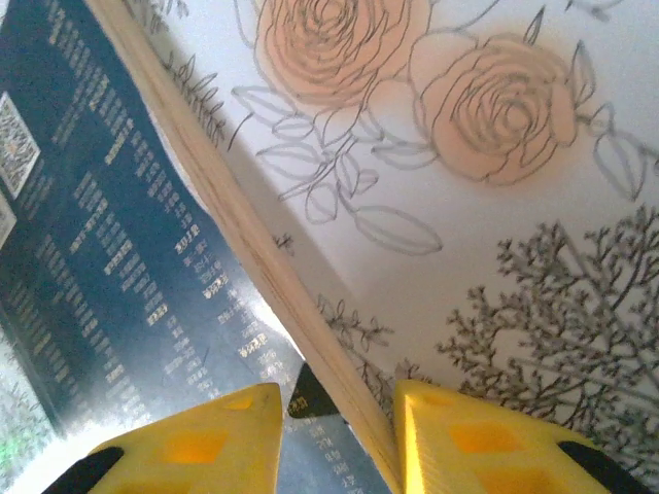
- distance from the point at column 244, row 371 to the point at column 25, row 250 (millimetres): 104
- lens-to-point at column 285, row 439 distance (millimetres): 105
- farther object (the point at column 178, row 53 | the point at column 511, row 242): point at column 178, row 53
